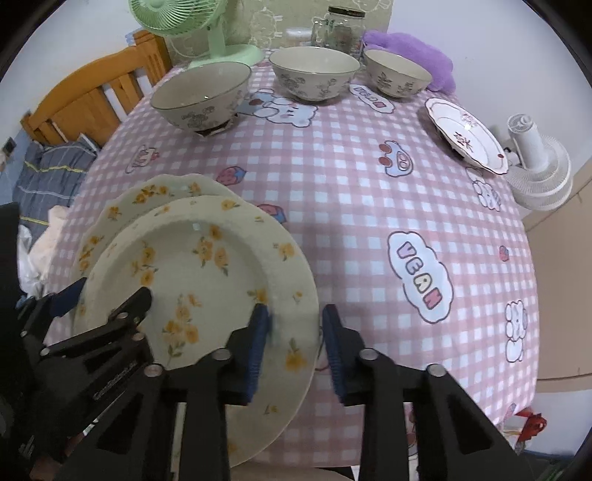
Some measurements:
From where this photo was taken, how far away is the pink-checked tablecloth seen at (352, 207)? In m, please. 0.217
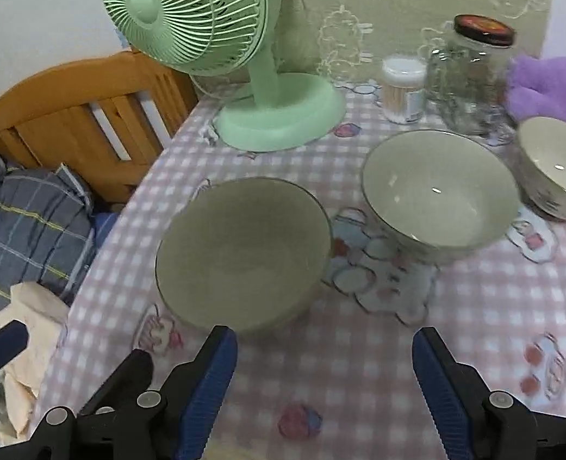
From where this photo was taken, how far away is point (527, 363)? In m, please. 0.196
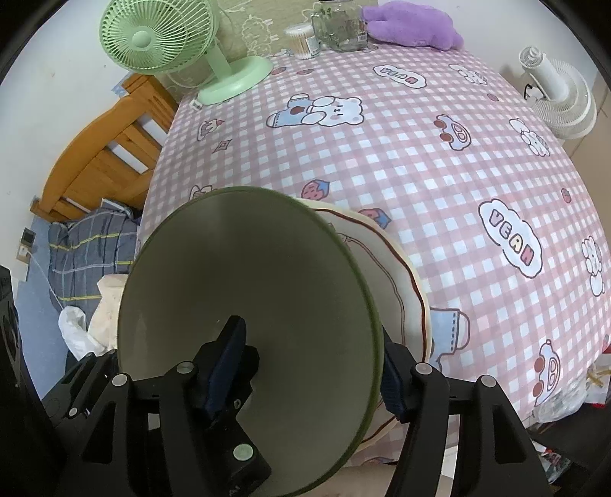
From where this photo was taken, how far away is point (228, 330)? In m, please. 0.095
